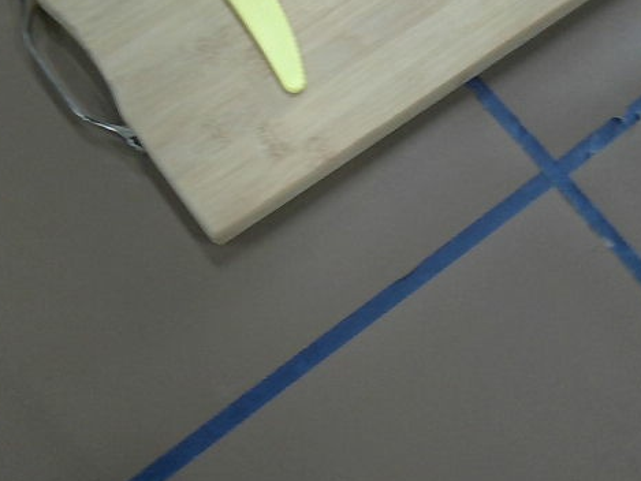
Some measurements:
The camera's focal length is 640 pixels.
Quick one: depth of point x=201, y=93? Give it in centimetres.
32.0
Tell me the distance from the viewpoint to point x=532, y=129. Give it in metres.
0.340
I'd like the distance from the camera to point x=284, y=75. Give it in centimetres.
32.1
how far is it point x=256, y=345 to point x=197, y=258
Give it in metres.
0.051
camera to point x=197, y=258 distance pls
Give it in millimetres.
313
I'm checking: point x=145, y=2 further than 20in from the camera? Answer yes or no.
No
